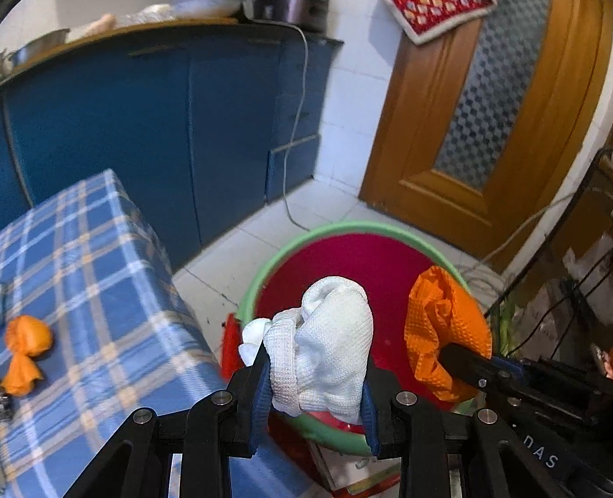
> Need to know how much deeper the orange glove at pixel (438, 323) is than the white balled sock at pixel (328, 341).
6.1 centimeters.
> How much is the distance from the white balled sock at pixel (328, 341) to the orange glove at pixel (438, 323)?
9.6 centimeters.
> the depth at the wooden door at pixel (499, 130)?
82.6 centimeters.
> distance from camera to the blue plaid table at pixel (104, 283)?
18.9 centimeters.
